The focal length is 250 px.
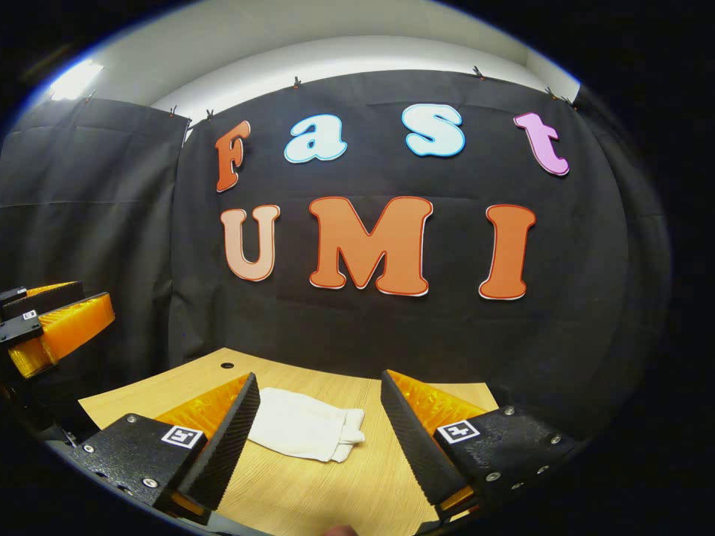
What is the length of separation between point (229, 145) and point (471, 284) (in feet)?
3.46

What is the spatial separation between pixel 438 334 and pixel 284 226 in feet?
2.04

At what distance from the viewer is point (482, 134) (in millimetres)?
552

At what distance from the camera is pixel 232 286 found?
83.6 cm

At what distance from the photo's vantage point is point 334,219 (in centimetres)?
68.7

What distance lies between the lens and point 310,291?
2.445 ft

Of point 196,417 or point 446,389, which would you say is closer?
point 196,417

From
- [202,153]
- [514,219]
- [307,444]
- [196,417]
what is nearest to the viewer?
[196,417]

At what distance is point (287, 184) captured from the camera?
28.15 inches

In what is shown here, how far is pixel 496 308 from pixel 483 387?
324 mm

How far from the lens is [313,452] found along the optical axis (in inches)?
13.71

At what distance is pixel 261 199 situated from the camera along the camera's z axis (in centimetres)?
74.5

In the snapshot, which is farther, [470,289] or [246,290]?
[246,290]

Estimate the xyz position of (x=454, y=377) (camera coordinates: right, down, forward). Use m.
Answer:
(0.351, 0.410, 0.689)

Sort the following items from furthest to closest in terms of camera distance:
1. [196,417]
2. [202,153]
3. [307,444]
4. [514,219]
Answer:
[202,153] → [514,219] → [307,444] → [196,417]

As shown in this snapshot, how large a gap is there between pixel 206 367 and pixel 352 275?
681mm

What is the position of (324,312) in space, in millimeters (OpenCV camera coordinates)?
(-104, 162, 748)

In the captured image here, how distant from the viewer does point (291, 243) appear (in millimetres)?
736

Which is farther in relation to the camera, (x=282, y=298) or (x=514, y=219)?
(x=282, y=298)

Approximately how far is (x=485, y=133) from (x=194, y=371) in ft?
4.46

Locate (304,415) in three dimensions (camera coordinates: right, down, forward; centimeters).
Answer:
(-11.4, 42.6, 48.5)

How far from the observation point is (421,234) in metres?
0.64

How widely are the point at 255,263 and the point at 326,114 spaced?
66.0 centimetres
